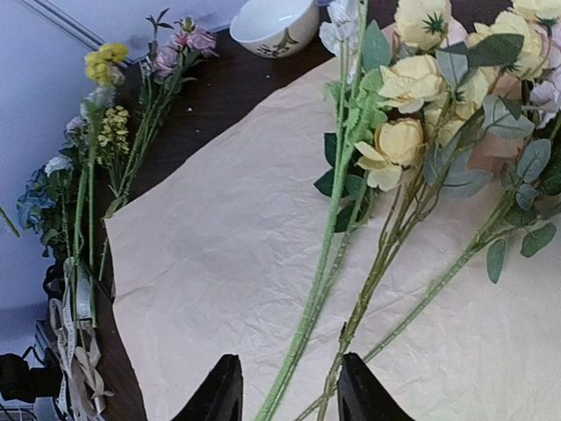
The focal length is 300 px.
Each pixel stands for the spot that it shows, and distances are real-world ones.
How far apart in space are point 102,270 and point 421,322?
0.451 meters

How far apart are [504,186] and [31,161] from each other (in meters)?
0.840

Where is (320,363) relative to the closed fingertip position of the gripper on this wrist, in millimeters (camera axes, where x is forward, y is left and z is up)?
(137, -29, -77)

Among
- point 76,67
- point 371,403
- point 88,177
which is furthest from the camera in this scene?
point 76,67

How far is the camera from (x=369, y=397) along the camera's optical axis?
2.50 inches

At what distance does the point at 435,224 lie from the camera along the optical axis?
220mm

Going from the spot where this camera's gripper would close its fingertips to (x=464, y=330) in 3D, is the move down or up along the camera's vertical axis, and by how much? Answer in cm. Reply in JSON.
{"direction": "down", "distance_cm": 3.7}

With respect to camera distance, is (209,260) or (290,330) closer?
(290,330)

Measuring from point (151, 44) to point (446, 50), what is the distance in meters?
0.459

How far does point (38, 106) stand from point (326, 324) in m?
0.757

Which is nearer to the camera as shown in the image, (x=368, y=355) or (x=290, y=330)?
(x=368, y=355)

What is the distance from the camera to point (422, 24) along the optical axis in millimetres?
191

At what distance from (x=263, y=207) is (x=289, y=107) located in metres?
0.119

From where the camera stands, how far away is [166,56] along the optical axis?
41.6 centimetres

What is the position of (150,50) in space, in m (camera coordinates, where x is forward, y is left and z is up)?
(0.416, 0.226, 0.266)

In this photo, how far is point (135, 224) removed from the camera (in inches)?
15.47

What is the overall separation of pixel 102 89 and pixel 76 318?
45.3 centimetres

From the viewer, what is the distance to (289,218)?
28.5 cm

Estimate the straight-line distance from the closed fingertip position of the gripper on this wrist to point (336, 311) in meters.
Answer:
0.155

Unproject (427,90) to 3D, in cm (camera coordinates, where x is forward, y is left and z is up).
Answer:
(18.2, -10.1, 8.3)

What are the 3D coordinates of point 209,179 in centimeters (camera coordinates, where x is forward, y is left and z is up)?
(35.2, 9.2, 3.6)

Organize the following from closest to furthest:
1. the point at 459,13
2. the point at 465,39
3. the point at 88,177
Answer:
the point at 465,39, the point at 459,13, the point at 88,177

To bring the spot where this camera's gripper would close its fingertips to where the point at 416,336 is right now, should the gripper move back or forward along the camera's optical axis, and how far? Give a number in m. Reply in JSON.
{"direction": "forward", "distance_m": 0.108}

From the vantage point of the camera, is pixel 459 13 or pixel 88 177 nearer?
pixel 459 13

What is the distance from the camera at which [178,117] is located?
429 millimetres

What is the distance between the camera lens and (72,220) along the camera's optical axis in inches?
18.51

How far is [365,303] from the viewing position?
0.216 metres
